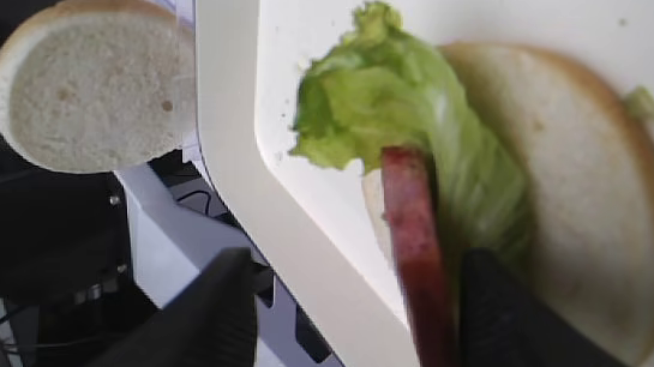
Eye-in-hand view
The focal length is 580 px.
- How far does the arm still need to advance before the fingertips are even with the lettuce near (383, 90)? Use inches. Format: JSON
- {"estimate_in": 0.8}
